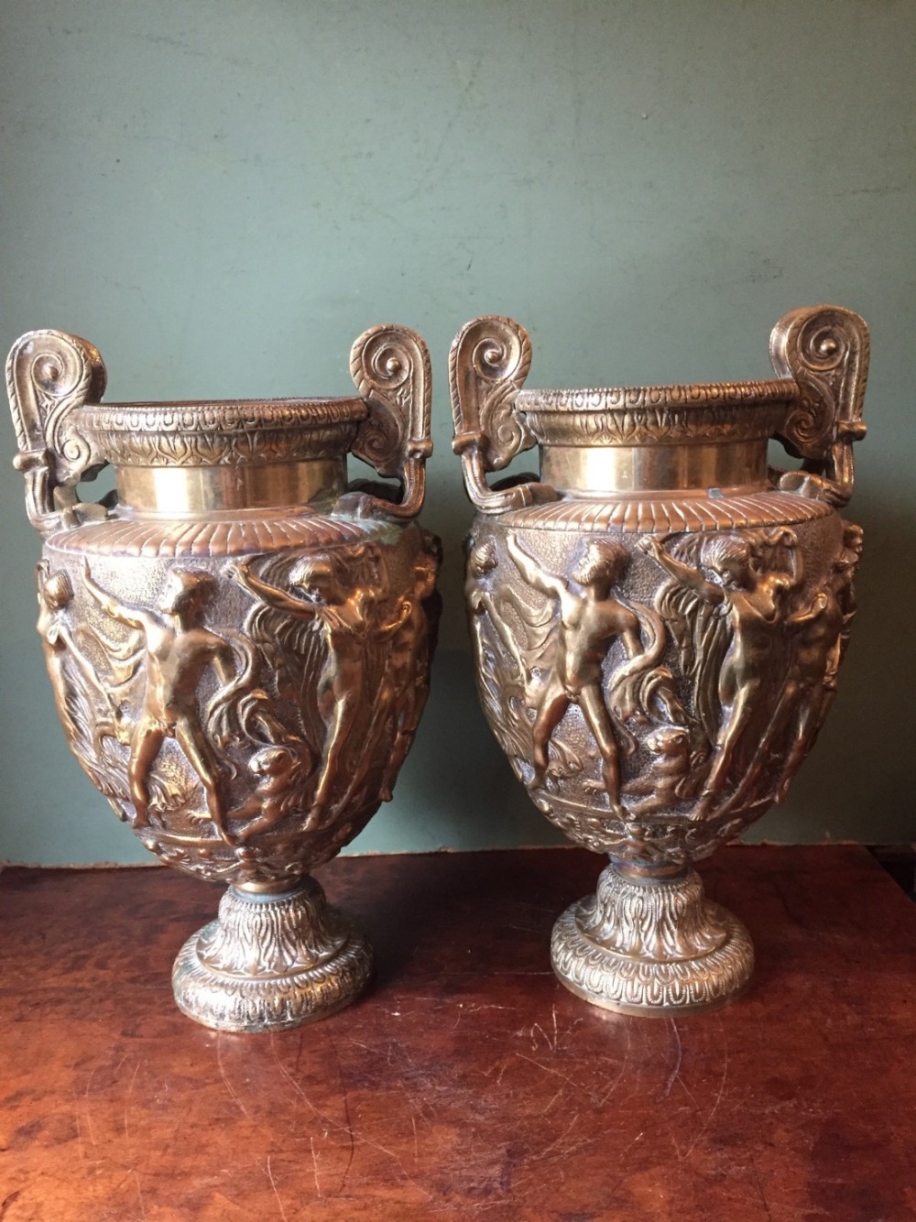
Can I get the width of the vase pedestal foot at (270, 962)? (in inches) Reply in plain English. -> Something like 3.7 inches.
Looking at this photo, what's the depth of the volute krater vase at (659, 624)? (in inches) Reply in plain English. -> Its depth is about 23.9 inches.
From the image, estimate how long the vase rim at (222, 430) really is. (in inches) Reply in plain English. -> I'd guess 4.7 inches.
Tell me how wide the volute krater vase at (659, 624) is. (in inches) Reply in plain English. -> My estimate is 6.6 inches.
